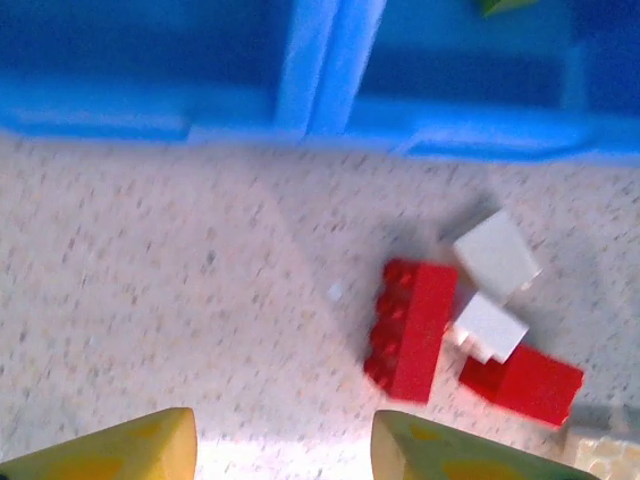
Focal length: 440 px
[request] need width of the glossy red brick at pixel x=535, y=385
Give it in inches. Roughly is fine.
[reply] approximately 1in
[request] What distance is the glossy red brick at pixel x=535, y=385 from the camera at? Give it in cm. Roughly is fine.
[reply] approximately 20cm
